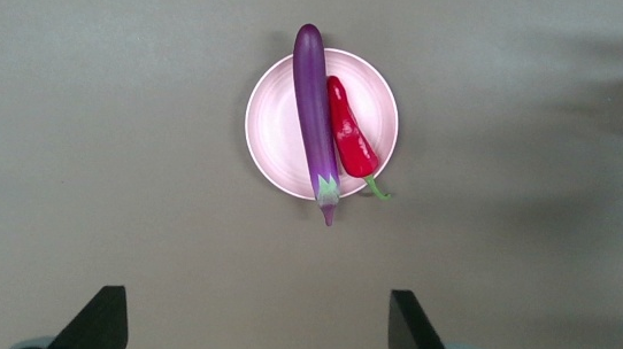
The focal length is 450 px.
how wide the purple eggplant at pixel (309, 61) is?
It's about 3.5 centimetres across.

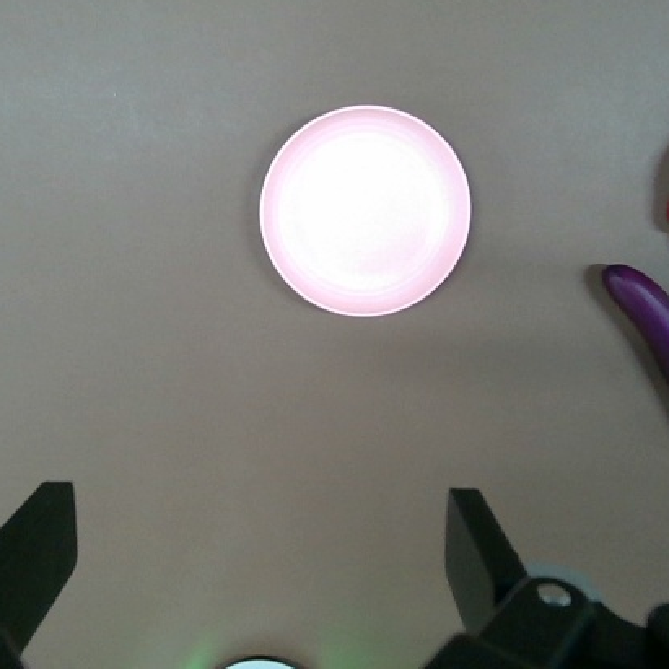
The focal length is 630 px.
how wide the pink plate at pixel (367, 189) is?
It's about 19.6 centimetres across.

